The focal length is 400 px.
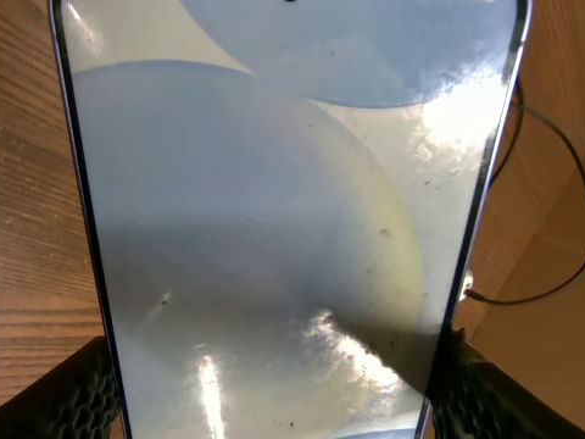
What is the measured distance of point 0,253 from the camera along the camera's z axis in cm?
21.9

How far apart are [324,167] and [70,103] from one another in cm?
4.5

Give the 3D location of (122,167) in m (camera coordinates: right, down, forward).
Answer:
(-0.031, -0.009, 0.069)

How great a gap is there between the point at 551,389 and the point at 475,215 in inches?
33.50

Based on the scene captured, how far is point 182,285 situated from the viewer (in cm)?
8.1

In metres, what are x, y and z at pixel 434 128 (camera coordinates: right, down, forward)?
(0.025, -0.016, 0.072)

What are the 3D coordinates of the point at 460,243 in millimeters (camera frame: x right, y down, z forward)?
(33, 5, 82)

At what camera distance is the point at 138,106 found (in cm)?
6.5

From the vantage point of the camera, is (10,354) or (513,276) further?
(513,276)

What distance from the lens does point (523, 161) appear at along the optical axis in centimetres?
66.0

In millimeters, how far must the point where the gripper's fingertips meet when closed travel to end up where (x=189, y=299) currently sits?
25

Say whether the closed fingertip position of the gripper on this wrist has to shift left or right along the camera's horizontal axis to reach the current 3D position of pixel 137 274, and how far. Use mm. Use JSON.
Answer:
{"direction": "left", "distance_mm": 23}

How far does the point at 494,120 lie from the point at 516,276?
0.884m

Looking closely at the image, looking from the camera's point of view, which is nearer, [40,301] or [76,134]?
[76,134]

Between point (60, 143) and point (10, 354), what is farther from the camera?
point (10, 354)

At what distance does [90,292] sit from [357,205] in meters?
0.249

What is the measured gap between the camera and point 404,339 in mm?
91

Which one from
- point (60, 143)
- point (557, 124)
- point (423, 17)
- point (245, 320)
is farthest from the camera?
point (557, 124)

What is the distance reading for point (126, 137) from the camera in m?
0.067

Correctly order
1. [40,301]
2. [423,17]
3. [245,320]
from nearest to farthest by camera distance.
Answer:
1. [423,17]
2. [245,320]
3. [40,301]

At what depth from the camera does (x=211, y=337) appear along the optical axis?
0.087 meters

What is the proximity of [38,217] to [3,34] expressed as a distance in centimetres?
10.0

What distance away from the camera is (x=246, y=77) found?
0.065 m

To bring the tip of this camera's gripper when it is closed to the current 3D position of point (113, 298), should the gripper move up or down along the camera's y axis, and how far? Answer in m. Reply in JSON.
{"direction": "up", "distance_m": 0.017}

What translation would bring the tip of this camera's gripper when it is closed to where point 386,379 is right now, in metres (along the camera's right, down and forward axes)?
(0.031, 0.004, 0.000)

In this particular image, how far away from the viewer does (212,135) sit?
0.225 ft

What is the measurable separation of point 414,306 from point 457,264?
0.042 ft
